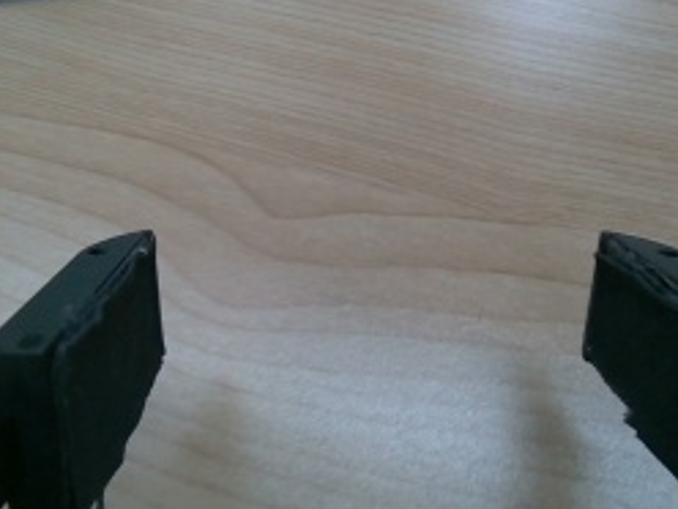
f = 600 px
lens-to-surface at [17, 491] distance - 6.5 centimetres.
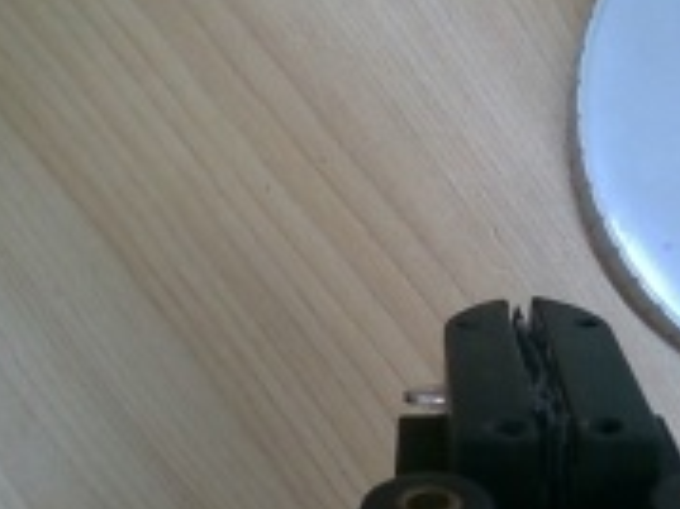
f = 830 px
lens-to-surface at [537, 415] distance - 8.3 centimetres.
